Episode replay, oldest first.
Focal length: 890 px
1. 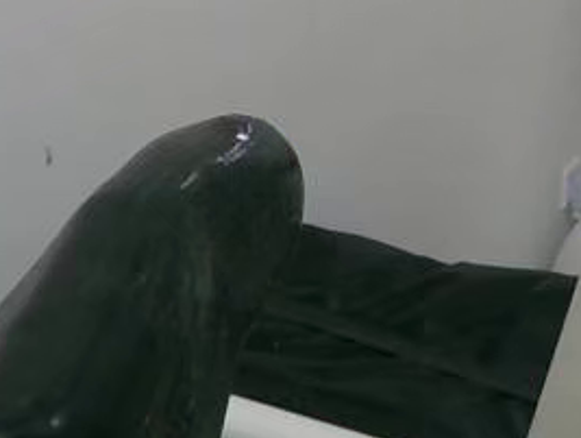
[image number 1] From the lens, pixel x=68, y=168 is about 61.4 centimeters away.
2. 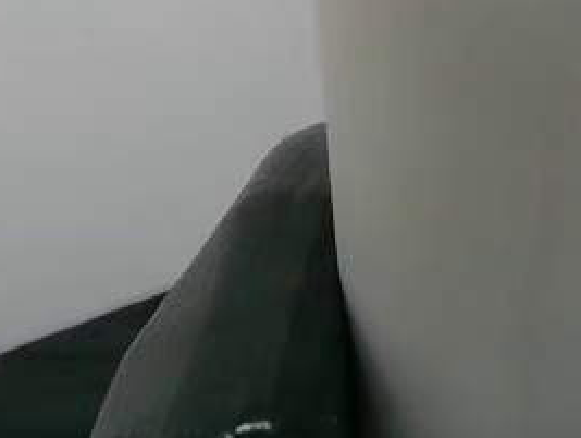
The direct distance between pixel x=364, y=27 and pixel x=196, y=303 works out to 2.3 centimeters.
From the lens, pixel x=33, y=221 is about 53.4 centimeters away.
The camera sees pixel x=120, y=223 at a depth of 56.5 centimeters.
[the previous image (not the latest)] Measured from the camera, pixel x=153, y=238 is 7.2 centimeters away.
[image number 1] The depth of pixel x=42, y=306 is 6.6 centimeters.
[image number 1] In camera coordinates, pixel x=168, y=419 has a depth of 6.6 centimeters.
